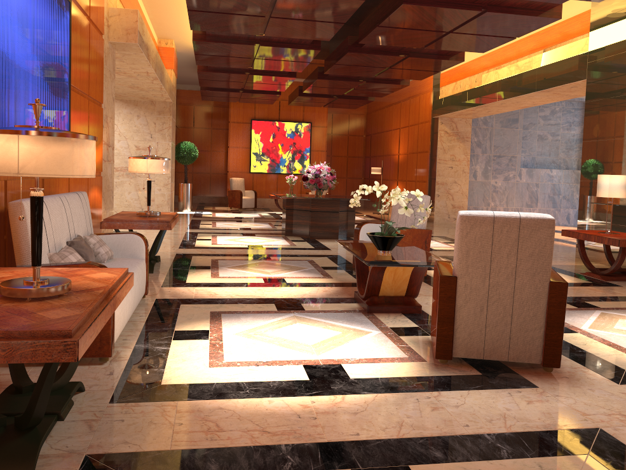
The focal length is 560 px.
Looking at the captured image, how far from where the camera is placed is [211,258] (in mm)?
7433

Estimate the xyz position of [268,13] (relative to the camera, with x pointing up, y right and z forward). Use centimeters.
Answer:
(301, -61, 754)

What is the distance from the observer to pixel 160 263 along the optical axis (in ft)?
22.6

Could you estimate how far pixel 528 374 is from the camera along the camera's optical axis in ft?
11.1

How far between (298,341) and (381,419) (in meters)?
1.28

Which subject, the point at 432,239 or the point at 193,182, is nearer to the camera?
the point at 432,239

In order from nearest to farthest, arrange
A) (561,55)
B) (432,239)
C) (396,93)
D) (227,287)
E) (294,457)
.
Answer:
(294,457) → (227,287) → (561,55) → (432,239) → (396,93)

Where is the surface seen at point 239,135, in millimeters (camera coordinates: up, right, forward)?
(3205, -2362, 18083)

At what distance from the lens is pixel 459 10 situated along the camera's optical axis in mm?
6995

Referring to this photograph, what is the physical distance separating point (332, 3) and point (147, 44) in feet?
9.46

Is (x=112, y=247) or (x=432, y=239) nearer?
(x=112, y=247)

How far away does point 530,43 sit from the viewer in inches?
397

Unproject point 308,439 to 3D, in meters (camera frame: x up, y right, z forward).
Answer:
(-0.88, -0.02, 2.48)

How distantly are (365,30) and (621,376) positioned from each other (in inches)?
260

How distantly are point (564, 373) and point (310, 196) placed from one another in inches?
280

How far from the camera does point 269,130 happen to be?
18.2m

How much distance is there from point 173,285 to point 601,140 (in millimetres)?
6418

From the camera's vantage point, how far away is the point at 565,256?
8.86 metres

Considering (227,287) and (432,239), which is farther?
(432,239)

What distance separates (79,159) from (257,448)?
54.3 inches

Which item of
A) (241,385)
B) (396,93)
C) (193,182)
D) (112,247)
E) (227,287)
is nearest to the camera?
(241,385)

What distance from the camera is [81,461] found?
2.24 metres

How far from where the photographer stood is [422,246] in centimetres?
634
